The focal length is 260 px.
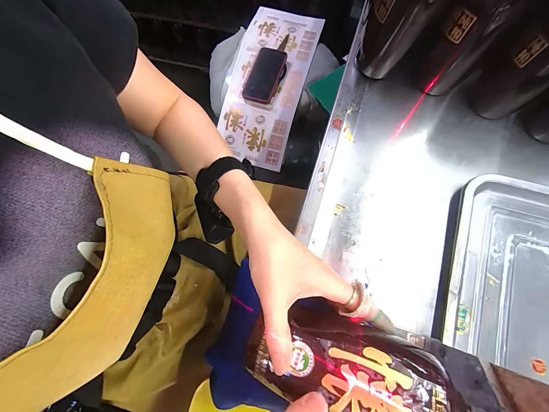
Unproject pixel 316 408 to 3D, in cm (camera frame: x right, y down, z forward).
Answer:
(3.1, 14.8, 19.3)

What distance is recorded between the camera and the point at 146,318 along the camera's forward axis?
0.332 meters

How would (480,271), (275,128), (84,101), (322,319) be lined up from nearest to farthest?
1. (84,101)
2. (322,319)
3. (480,271)
4. (275,128)

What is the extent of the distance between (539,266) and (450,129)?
0.725 ft

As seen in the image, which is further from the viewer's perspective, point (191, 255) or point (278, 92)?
point (278, 92)

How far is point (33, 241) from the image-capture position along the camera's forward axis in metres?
0.161

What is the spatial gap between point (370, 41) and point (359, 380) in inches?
20.88

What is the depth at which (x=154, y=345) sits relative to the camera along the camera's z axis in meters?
0.342

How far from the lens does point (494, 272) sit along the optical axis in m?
0.351

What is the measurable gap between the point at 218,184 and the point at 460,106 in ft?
1.322

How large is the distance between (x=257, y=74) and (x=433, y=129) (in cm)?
50.9

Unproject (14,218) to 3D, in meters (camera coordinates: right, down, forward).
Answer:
(-0.152, 0.007, 0.154)

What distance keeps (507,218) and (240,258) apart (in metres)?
0.401

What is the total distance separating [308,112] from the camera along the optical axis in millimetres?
746

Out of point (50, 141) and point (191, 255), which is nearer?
point (50, 141)

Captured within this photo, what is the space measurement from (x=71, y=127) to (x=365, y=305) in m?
0.269

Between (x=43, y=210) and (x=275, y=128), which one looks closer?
(x=43, y=210)

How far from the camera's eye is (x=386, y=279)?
1.151 ft

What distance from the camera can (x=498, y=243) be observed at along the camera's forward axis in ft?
1.170

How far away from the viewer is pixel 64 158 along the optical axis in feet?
0.537

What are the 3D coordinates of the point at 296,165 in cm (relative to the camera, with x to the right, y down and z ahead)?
(9.9, -17.9, 116.6)

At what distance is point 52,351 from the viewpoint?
0.492 ft

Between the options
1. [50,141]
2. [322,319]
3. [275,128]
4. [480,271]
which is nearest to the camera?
[50,141]
